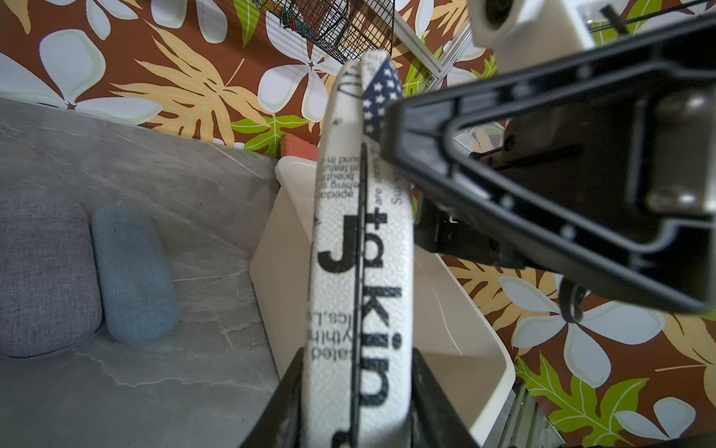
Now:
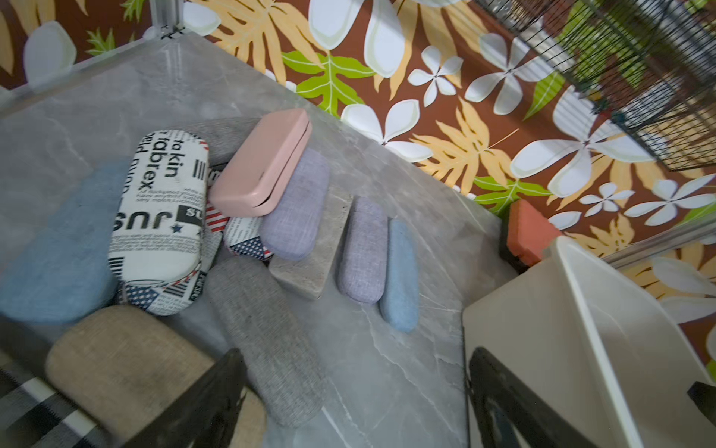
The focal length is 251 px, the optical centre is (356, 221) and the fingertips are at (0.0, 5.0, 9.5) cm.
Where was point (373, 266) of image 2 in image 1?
[60, 291]
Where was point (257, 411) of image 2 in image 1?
out of view
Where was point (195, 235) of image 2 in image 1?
out of view
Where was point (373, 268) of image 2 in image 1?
[61, 294]
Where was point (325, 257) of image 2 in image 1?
out of view
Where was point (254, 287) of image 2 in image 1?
out of view
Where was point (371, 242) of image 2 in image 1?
[47, 258]
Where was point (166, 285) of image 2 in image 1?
out of view
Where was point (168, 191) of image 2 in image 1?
out of view
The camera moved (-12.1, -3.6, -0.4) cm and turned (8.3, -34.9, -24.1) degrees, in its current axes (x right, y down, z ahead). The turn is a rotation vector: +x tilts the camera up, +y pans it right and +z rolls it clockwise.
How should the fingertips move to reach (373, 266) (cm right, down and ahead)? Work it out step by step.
Same point in image 1: (60, 291)
Lens distortion: small
With the camera's turn undone = (60, 291) rotated by (-8.3, 34.9, 24.1) degrees = (278, 239)
Shift in x = 278 - 373 = -95 px
Pixels from centre = 278 - 356 = -78 px
Depth = (focal length * move right - pixels from centre * move ahead) / shift = (251 * (-12.1) - (-78) * (-0.4)) / (-95) = (-3037.1 - 31.2) / (-95) = -3068.3 / (-95) = 32.3 cm
Right of the camera: about 2.2 cm
Down from the camera: about 5.4 cm
From the fingertips = (right, down, depth) - fingertips = (2.2, 5.4, 32.3) - (0.0, 5.0, 9.5) = (2.2, 0.4, 22.8) cm
If I closed now, would that point be between the fingertips? no
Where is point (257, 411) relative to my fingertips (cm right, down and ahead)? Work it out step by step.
Same point in image 1: out of view, so can't triangulate
Depth by eye: about 20.4 cm
Right of the camera: about -8.0 cm
Down from the camera: about 14.5 cm
From the fingertips = (right, down, depth) - fingertips = (-8.0, 14.5, 20.4) - (0.0, 5.0, 9.5) = (-8.0, 9.5, 10.9) cm
If I closed now, would that point be between the fingertips? no
